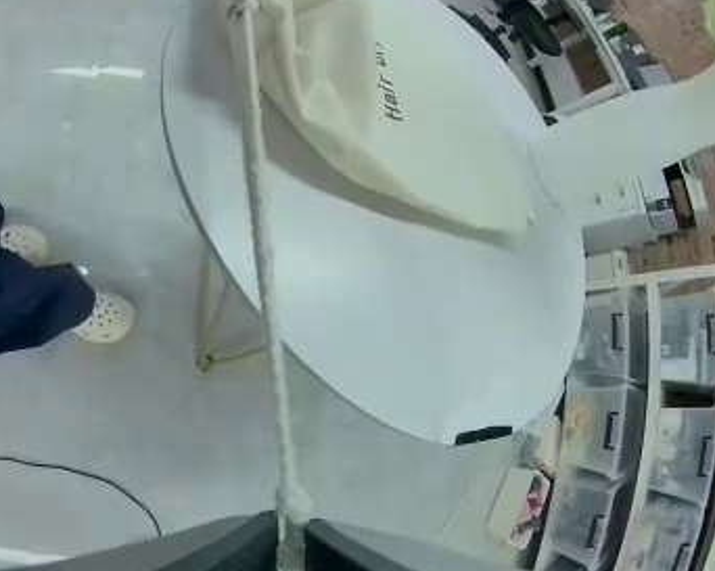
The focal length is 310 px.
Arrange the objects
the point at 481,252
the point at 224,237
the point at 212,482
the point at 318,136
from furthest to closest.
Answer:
the point at 212,482 > the point at 481,252 > the point at 318,136 > the point at 224,237

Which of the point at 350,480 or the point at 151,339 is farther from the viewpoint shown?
the point at 350,480

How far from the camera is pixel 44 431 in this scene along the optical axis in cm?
44.7

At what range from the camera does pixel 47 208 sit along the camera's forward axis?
21.94 inches

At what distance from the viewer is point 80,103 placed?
25.15 inches

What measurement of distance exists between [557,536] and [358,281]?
191.5cm

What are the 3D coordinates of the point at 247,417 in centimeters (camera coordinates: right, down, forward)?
(-28.3, 34.1, 74.1)

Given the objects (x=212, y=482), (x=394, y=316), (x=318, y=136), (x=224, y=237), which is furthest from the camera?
(x=212, y=482)

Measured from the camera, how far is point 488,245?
269 millimetres

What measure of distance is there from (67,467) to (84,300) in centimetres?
40.8

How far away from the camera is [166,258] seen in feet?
2.348

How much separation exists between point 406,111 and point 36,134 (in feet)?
3.085

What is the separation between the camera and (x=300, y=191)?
17.1 cm

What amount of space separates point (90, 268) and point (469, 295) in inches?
31.34

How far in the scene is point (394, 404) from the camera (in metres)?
0.180

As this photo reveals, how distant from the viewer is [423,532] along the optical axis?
3.304 ft

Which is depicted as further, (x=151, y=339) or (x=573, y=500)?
(x=573, y=500)

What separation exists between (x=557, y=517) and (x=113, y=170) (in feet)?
7.547

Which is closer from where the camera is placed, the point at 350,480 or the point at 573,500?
the point at 350,480

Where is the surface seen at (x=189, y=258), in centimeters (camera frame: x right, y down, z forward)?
(-42.5, -8.5, 75.1)

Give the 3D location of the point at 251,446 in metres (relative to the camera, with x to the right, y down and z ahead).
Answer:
(-0.272, 0.421, 0.726)

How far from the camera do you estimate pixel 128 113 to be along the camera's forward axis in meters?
0.716

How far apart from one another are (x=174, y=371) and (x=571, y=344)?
2.556 feet
